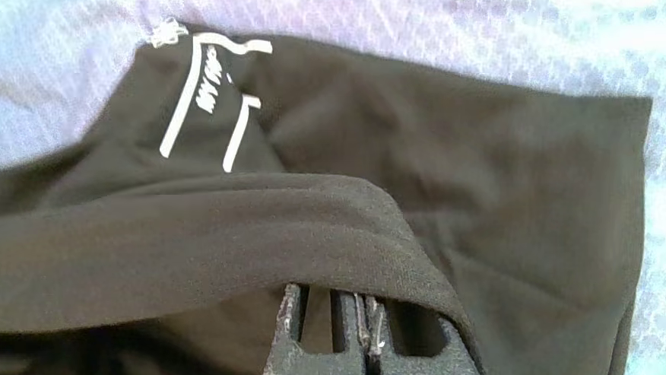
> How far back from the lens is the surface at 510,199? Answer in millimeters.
The camera is separated from the surface at 510,199 by 178 millimeters.
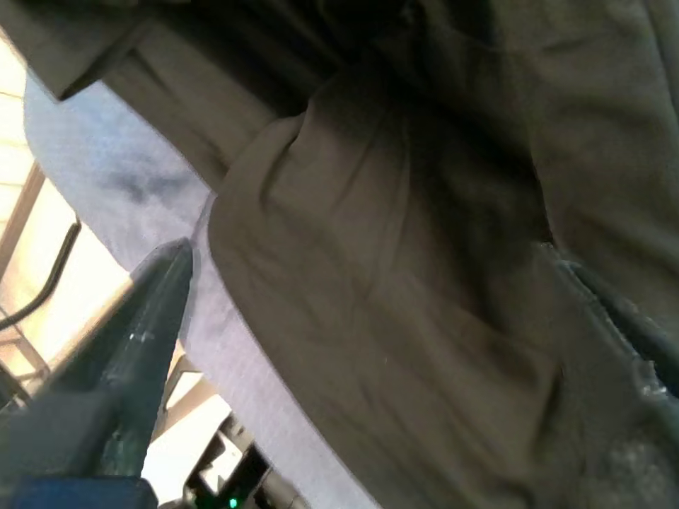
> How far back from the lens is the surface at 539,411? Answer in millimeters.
The camera is separated from the surface at 539,411 by 171 millimeters.
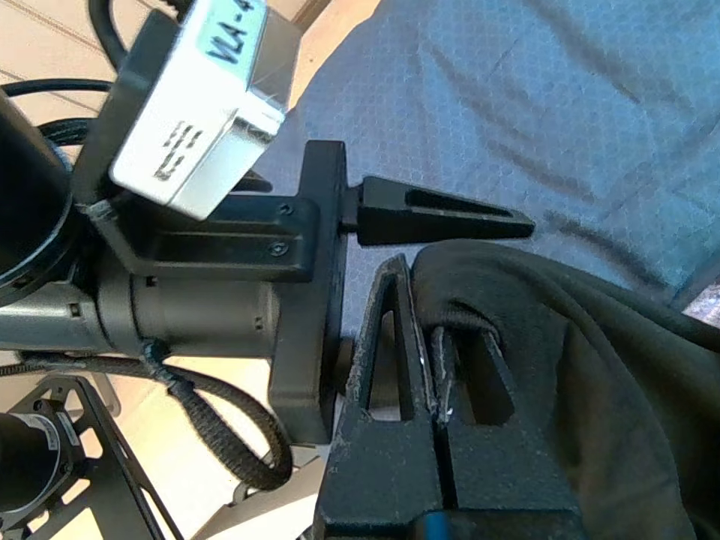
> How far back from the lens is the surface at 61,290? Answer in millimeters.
The camera is separated from the surface at 61,290 by 147 millimeters.
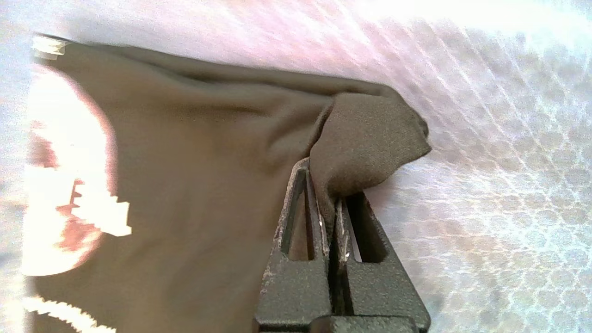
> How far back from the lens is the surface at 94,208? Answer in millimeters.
The camera is separated from the surface at 94,208 by 167 millimeters.
